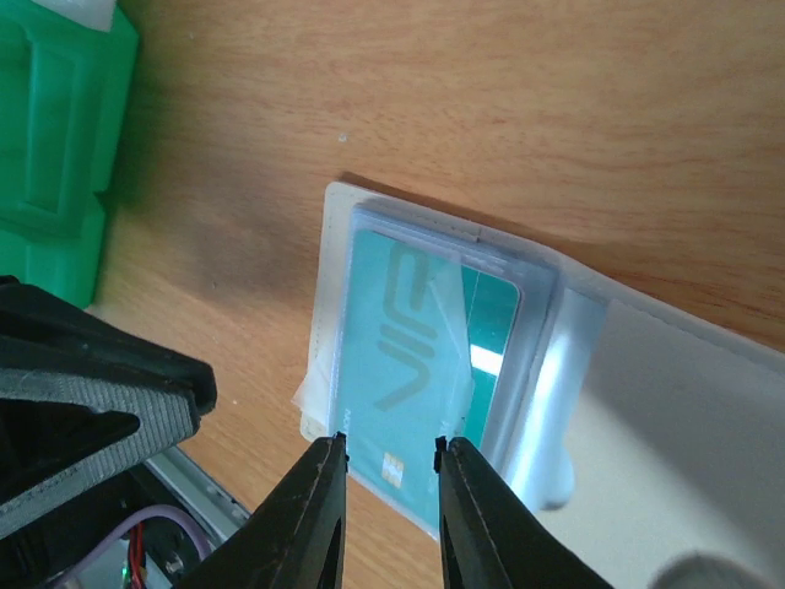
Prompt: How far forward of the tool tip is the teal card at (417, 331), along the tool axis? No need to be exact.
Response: 47 mm

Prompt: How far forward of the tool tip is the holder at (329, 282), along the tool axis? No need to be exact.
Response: 91 mm

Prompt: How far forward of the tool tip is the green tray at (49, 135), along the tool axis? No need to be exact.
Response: 162 mm

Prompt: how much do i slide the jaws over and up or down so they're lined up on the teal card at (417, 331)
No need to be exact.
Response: Right 7 mm, up 2 mm

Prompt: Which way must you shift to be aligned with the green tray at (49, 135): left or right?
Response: Left

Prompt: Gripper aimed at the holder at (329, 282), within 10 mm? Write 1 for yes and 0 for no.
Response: 0

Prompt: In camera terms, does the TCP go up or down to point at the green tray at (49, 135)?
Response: Up

